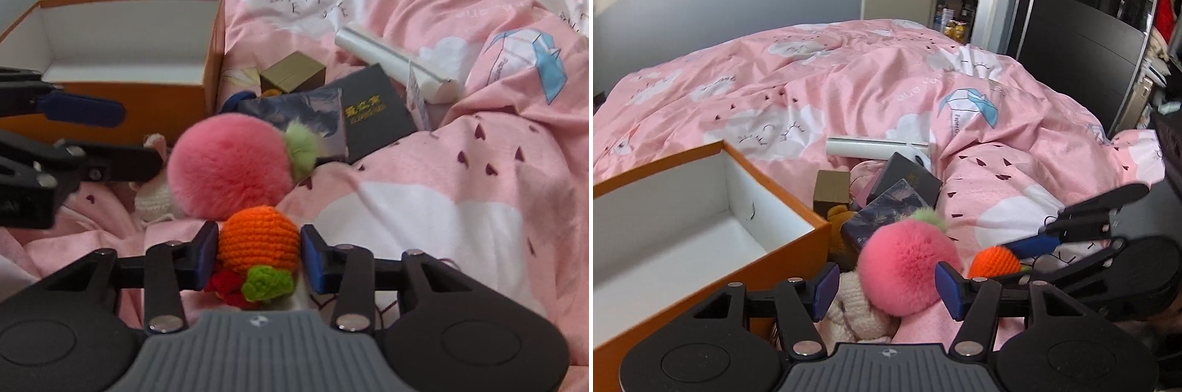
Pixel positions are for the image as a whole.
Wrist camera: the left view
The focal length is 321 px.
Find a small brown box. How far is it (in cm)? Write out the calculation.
Position in the image: (293, 76)
Opposite edges: (260, 76), (326, 67)
Apparent size = √((326 − 260)² + (76 − 67)²) = 67 px
Physical size ≈ 7.0 cm
Depth = focal length × physical size ÷ apparent size = 321 × 7.0 ÷ 67 = 33.5 cm
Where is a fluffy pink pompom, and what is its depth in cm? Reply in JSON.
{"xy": [228, 167], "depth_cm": 18.9}
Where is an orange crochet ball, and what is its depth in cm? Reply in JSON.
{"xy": [260, 239], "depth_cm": 12.3}
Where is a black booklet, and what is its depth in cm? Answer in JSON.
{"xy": [377, 112], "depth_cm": 26.3}
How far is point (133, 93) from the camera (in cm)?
25.4
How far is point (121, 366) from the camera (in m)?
0.043
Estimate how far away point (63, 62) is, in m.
0.443
